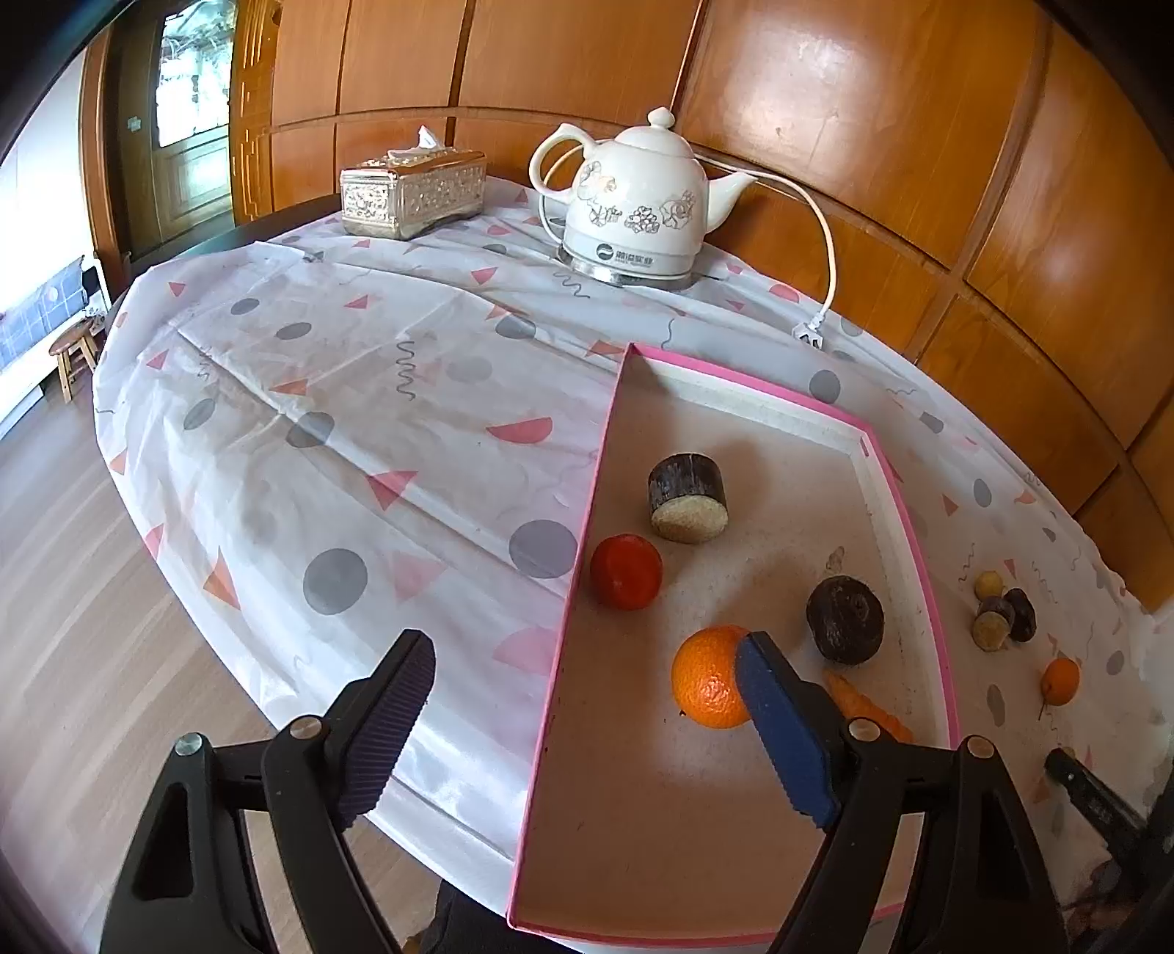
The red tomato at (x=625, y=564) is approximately 2.8 cm in width.
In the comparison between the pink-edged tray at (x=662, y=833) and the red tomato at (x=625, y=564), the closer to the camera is the pink-edged tray.
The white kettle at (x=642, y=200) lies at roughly 34.3 cm from the camera.
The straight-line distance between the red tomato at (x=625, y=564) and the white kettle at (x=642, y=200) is 35.4 cm.
